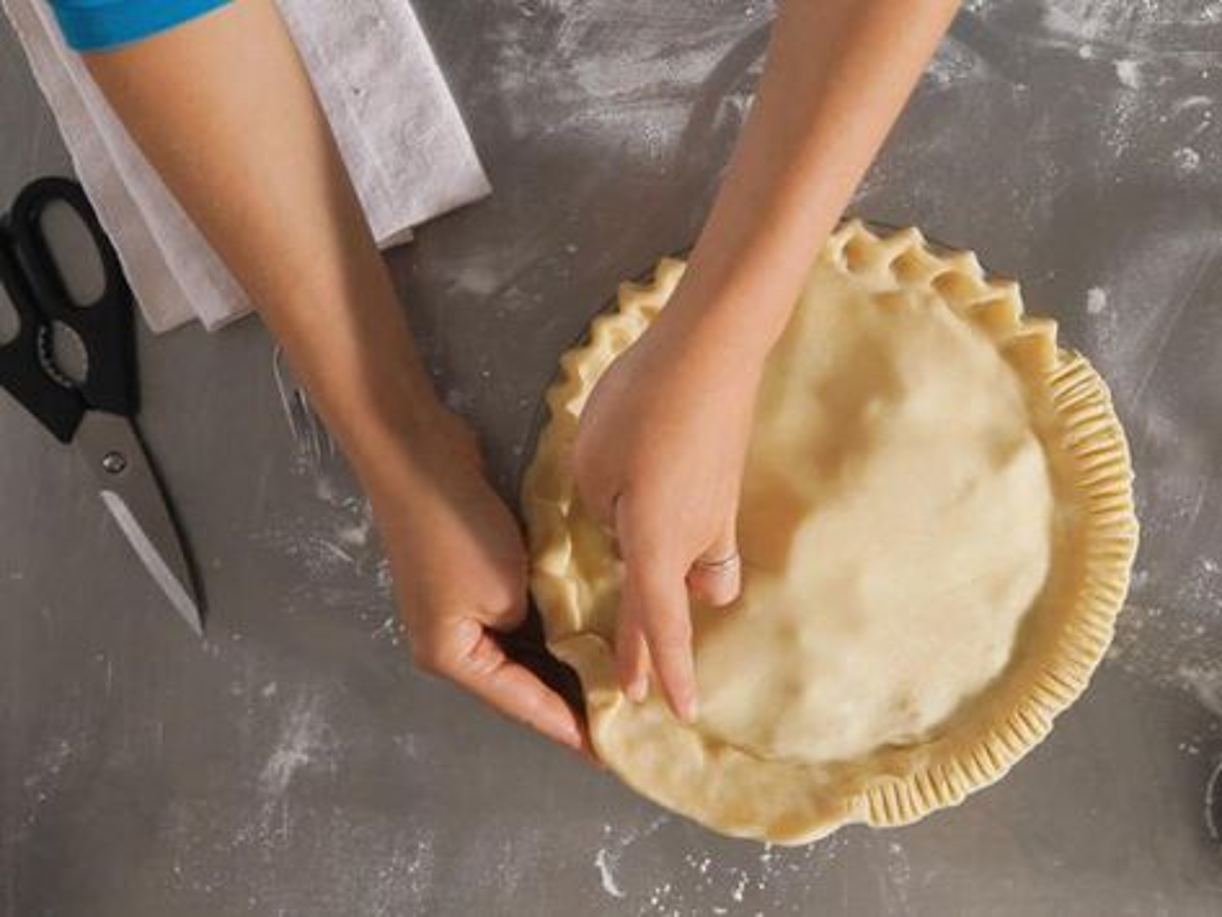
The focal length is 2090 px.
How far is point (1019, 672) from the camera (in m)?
0.85
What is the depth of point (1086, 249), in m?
0.91
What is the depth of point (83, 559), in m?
0.93
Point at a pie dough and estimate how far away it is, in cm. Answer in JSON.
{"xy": [866, 554], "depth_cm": 83.0}
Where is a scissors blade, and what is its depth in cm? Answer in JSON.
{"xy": [138, 507], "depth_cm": 91.1}
